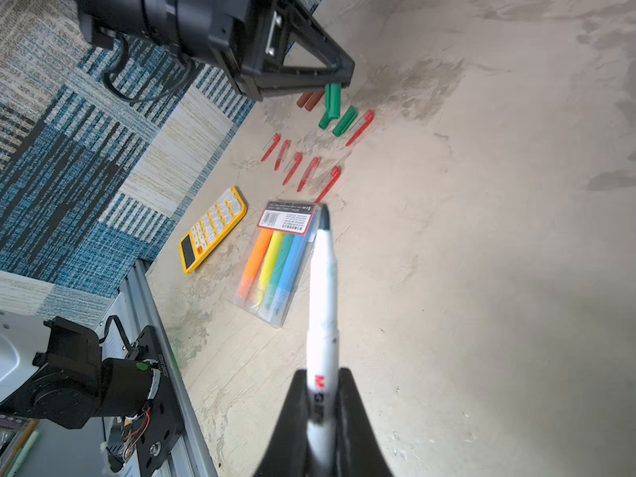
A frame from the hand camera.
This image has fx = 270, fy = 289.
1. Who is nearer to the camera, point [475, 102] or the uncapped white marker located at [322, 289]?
Closer: the uncapped white marker located at [322, 289]
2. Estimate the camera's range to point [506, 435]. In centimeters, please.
16.1 centimeters from the camera.
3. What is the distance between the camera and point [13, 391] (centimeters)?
I'd say 25.0 centimeters.
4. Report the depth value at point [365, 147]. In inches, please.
Around 12.9 inches.
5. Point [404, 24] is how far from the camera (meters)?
I'd say 0.379 meters.
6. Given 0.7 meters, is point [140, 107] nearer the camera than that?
Yes.
